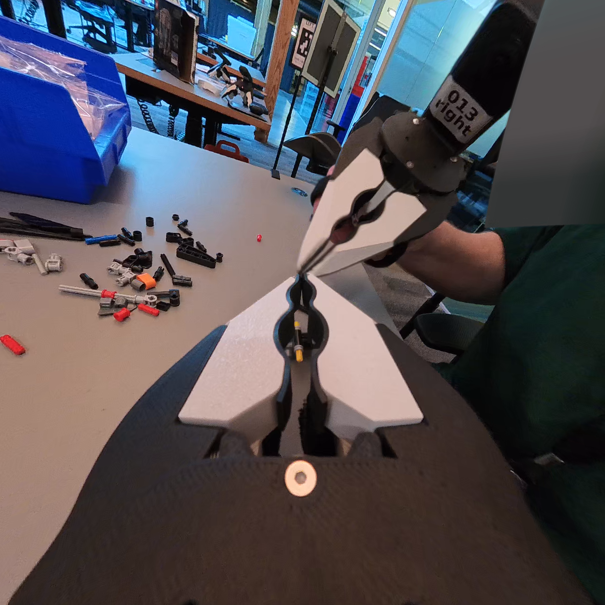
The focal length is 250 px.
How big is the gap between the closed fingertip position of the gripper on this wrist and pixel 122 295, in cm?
14.5

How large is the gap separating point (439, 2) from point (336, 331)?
444.8 centimetres

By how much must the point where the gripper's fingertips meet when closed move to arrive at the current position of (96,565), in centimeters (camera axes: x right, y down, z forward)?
(-3.2, 5.6, -11.2)

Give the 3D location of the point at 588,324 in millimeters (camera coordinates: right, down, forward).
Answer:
(226, 17, 201)

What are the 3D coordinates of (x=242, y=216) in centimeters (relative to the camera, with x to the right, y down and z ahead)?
(-8.6, -12.3, 36.3)

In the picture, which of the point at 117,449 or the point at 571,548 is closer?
the point at 117,449

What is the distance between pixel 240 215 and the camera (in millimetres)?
363

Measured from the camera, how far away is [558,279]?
0.235 metres

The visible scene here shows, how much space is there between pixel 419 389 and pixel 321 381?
0.090 ft

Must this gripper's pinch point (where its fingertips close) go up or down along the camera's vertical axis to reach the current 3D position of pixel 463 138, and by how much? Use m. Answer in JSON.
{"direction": "up", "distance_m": 0.107}

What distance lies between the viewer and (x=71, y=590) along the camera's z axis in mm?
37

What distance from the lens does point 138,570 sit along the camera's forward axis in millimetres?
39

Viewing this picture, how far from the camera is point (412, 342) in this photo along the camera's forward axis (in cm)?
150.3

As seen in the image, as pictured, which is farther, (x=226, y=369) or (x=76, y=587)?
(x=226, y=369)

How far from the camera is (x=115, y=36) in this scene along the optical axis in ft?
13.037

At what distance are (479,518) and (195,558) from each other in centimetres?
4.8

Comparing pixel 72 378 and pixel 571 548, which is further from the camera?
pixel 571 548

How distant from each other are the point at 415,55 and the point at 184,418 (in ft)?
14.412

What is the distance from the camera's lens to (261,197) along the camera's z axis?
17.13 inches

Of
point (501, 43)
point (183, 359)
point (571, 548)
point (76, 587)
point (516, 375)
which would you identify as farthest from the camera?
point (516, 375)

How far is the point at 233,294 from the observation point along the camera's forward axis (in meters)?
0.246

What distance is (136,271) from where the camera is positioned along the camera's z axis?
0.221 metres

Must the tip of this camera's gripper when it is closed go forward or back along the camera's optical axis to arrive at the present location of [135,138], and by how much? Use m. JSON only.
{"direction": "forward", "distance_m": 0.275}

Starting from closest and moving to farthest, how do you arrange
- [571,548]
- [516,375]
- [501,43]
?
[501,43]
[571,548]
[516,375]

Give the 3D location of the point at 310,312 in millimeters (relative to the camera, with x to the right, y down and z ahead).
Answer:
(3, 4, 107)

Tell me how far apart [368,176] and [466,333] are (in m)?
0.389

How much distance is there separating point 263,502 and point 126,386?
152 millimetres
